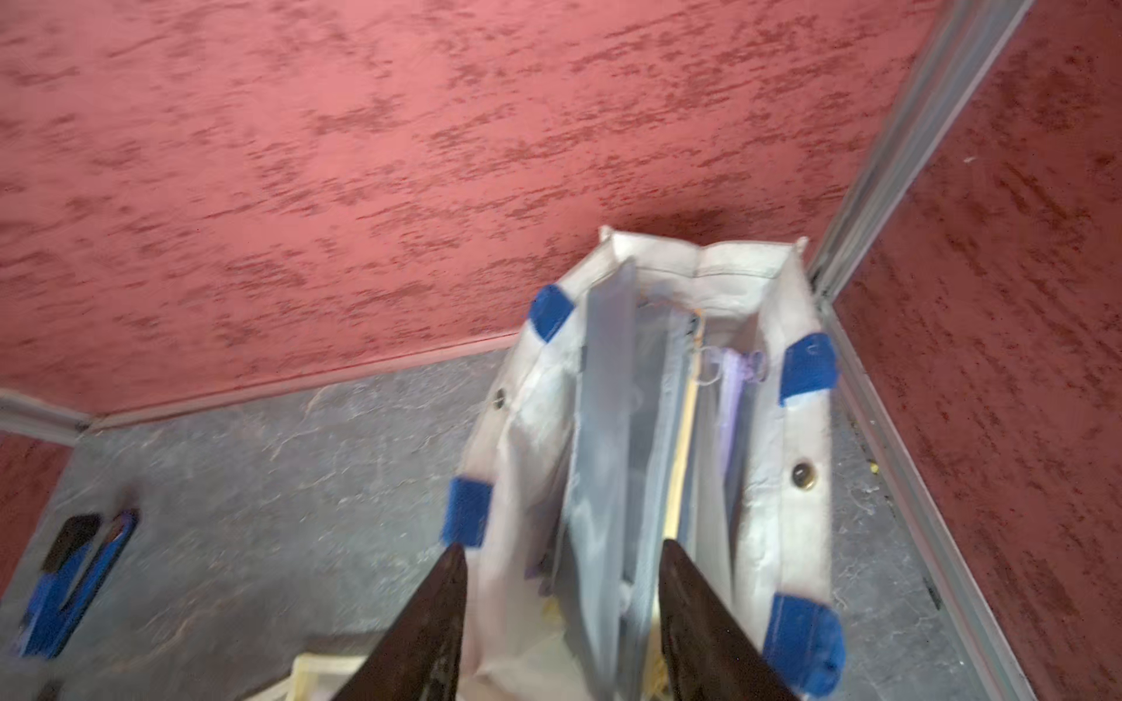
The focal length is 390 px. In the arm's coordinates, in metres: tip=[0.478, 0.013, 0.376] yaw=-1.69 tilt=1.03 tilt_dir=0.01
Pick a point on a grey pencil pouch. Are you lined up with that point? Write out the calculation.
Grey pencil pouch: pixel (601, 425)
Going straight down, the gripper lands at: (613, 591)
Error right in the picture ~ -0.001 m
Error up in the picture ~ 0.097 m
Picture right, in the arm's axes = (cos(yaw), sin(yaw)) = (cos(-1.69), sin(-1.69)) = (-0.119, -0.993)
Picture up, in the arm's axes = (-sin(yaw), cos(yaw)) = (0.993, -0.119)
Move = error right * picture right + error up * picture up = -0.001 * (-0.119, -0.993) + 0.097 * (0.993, -0.119) = (0.096, -0.011) m
Target = tip + move = (0.478, 0.013) + (0.096, -0.011) = (0.574, 0.002) m
Distance to move = sqrt(0.096**2 + (-0.011)**2) = 0.097 m
Lined up (within 0.02 m)? 0.097 >= 0.02, so no
